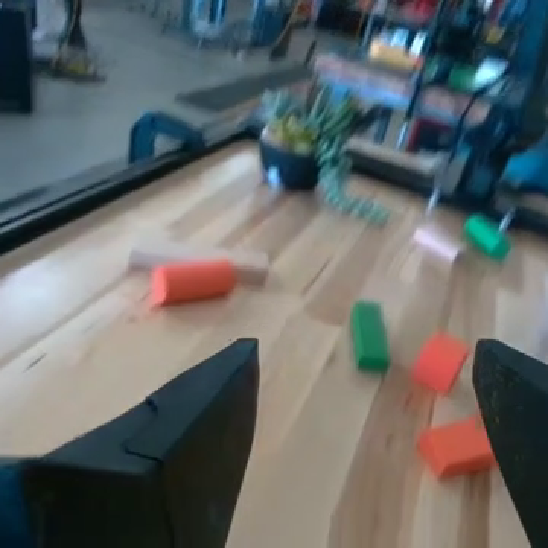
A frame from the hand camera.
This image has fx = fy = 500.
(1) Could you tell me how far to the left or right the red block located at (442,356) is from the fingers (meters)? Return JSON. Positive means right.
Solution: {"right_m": 0.073}
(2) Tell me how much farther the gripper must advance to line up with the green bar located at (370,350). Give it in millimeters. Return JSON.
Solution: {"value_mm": 247}
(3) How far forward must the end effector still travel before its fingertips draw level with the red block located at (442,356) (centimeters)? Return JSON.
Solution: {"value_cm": 23.6}
